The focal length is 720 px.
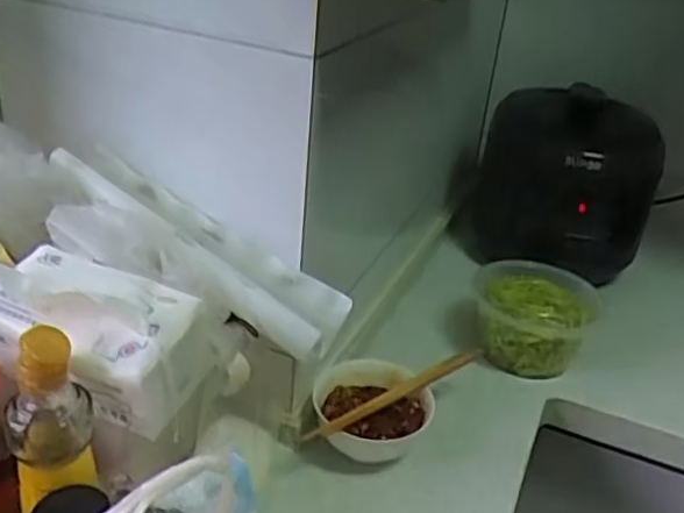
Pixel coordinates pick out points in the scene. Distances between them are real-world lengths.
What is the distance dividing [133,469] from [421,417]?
0.300m

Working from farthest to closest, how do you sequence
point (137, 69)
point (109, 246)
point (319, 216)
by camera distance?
point (319, 216)
point (137, 69)
point (109, 246)

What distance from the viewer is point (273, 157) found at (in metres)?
0.698

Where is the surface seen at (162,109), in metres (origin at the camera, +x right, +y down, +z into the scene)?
(-0.176, -0.143, 0.711)

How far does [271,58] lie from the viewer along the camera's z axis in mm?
589

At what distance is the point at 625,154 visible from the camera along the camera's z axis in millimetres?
1035

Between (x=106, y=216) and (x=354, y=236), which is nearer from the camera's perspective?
(x=106, y=216)

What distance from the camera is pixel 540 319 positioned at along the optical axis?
90.4 cm

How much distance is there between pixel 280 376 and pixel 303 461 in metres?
0.094

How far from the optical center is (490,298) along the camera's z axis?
935 millimetres

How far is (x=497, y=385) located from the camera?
2.995ft

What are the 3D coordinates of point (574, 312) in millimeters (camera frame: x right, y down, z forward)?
(302, 73, 927)

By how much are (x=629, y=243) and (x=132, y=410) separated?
0.861m

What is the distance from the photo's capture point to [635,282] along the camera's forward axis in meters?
1.176

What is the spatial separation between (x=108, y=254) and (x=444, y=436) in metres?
0.419

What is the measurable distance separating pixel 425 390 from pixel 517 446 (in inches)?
5.40

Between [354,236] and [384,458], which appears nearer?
[384,458]

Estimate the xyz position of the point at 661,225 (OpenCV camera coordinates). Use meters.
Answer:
(0.522, -0.051, 1.160)

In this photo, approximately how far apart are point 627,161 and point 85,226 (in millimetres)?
792

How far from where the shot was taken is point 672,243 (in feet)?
3.880

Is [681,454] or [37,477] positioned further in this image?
[681,454]

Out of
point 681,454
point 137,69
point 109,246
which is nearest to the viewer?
point 109,246

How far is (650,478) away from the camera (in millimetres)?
954
